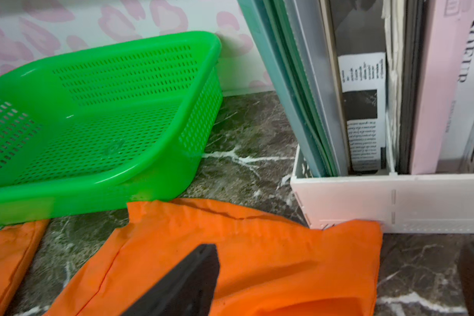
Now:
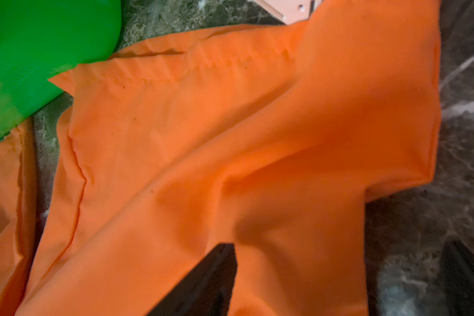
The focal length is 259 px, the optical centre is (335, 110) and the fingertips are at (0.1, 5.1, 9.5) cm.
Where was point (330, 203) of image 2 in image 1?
out of view
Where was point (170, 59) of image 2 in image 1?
[225, 219]
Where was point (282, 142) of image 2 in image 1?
[299, 294]
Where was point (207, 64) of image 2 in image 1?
[258, 234]
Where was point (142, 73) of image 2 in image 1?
[198, 221]
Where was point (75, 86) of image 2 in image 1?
[143, 214]
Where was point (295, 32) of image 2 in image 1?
[315, 235]
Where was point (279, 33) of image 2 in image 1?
[305, 231]
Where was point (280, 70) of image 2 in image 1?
[303, 253]
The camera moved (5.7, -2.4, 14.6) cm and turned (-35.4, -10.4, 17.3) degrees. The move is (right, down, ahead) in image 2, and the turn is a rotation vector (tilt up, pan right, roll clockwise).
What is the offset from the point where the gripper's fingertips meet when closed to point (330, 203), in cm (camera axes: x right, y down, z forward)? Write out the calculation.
Match in image 1: out of view, so can't triangulate
Estimated depth ≈ 9.9 cm
Right of the camera ≈ -0.2 cm
Down from the camera ≈ 3.3 cm
From the fingertips = (right, down, depth) − fingertips = (-0.2, 3.3, 9.9) − (0.1, 5.1, 9.5) = (-0.3, -1.8, 0.4) cm
Between the fingers? maybe
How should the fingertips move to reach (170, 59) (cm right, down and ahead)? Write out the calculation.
Match in image 1: (225, 219)
Lens distortion: small
With the camera's turn undone = (225, 219) rotated by (35.4, 10.4, -17.3) degrees = (293, 71)
Disparity in x = 293 − 170 = 123 px
Pixels from centre = 293 − 335 = -42 px
Depth = (focal length × move right − pixels from centre × move ahead) ÷ disparity = (259 × 5.7 − (-42) × 14.6) ÷ 123 = (1476.3 − (-613.2)) ÷ 123 = 2089.5 ÷ 123 = 17.0 cm
Right of the camera ≈ -10.9 cm
Down from the camera ≈ -3.2 cm
From the fingertips = (right, down, depth) − fingertips = (-10.9, -3.2, 17.0) − (0.1, 5.1, 9.5) = (-11.0, -8.3, 7.5) cm
Between the fingers? no
